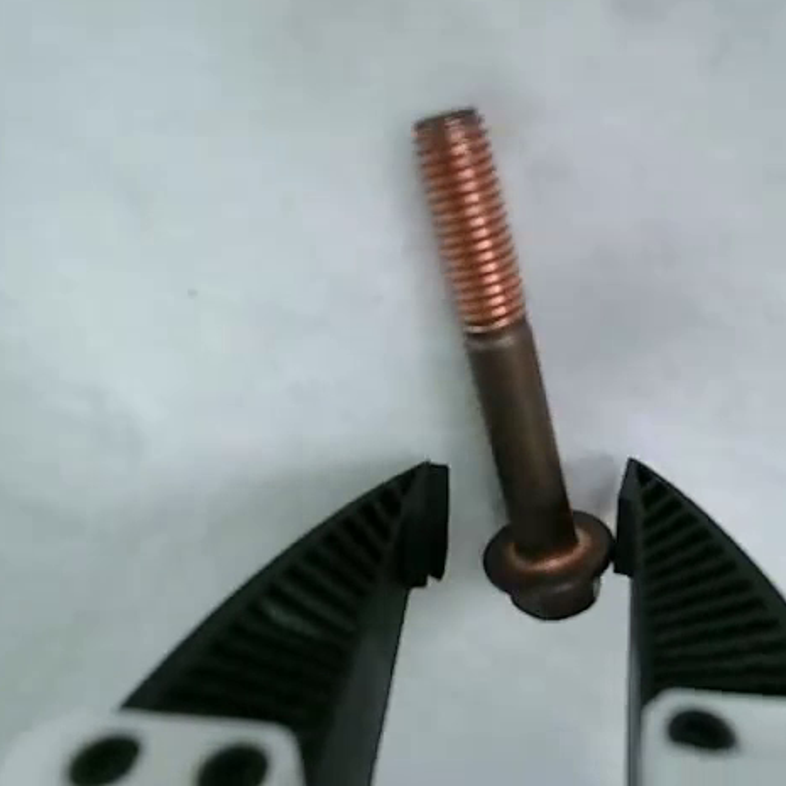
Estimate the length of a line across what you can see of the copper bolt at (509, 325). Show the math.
True span: about 7.8 cm
Endpoints: (474, 110), (558, 619)
Span in the image = sqrt((558 - 474)^2 + (619 - 110)^2) = 516 px
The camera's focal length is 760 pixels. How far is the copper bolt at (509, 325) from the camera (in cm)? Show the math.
Distance = focal length * true span / span in the image = 760 * 7.8 / 516 = 11.5 cm
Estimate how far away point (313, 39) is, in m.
0.099
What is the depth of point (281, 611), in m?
0.095
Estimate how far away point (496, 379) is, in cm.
11.3
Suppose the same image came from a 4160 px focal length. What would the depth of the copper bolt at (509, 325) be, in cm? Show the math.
Distance = focal length * true span / span in the image = 4160 * 7.8 / 516 = 62.9 cm
